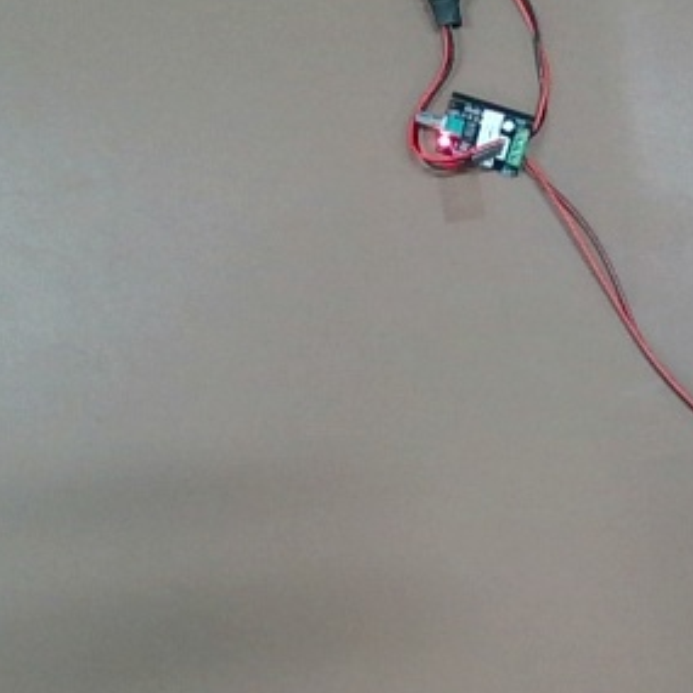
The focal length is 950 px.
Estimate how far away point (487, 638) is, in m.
0.571
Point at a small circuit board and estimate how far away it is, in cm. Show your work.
Location: (472, 122)
Endpoints: (443, 120), (526, 148)
Size in pixels = √((526 - 443)² + (148 - 120)²) = 88 px
True size ≈ 4.9 cm
Distance = focal length × true size / size in pixels = 950 × 4.9 / 88 = 52.9 cm
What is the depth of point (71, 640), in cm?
57.4
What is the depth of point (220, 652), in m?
0.573
